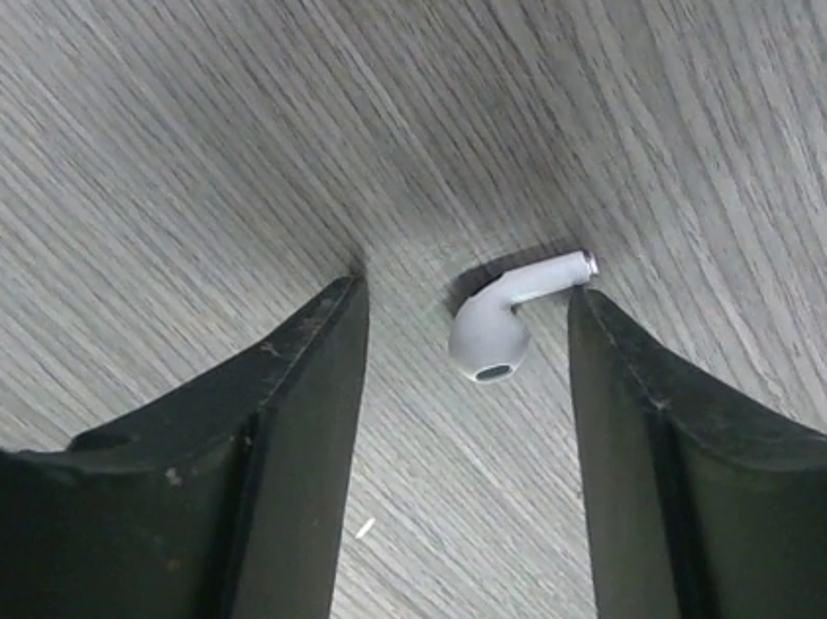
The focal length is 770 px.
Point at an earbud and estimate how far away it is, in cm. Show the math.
Position in the image: (490, 340)
Edges: (462, 370), (554, 258)
Apparent size = √((554 - 462)² + (370 - 258)²) = 145 px
Real size ≈ 2.8 cm
Distance from the camera = focal length · real size / apparent size = 770 · 2.8 / 145 = 14.9 cm
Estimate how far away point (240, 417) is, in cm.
8.2
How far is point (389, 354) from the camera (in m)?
0.159
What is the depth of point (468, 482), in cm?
17.9
